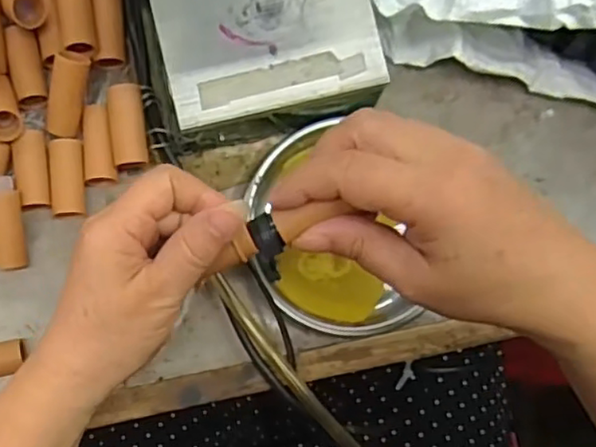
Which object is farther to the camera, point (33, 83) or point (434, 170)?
point (33, 83)

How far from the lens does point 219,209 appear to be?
0.855ft

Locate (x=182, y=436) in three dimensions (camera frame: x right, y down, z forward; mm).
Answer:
(-88, 164, 454)

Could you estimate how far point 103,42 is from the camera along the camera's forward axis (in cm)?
38.6

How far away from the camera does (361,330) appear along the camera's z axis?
38.6 cm

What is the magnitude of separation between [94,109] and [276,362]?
0.189 metres

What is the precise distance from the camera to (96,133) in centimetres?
37.8

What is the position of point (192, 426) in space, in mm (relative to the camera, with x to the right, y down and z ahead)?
(-82, 159, 464)

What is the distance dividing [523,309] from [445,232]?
0.151ft

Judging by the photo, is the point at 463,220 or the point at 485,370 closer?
the point at 463,220

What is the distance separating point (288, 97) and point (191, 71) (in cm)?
5.6

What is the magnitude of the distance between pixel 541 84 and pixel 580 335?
0.739 ft

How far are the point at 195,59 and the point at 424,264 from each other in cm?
18.0

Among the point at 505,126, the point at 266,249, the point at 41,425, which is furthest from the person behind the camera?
the point at 505,126

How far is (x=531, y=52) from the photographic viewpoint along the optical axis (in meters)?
0.455

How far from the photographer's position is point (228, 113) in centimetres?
36.5

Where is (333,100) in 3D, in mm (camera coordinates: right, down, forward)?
(17, -68, 389)

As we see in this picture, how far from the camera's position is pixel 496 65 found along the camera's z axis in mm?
435

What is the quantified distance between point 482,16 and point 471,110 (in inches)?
2.70

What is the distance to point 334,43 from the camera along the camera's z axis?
385 millimetres

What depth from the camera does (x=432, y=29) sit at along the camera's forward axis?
0.439m

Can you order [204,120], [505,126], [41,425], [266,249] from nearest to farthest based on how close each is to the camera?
[41,425] → [266,249] → [204,120] → [505,126]

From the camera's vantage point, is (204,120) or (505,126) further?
(505,126)
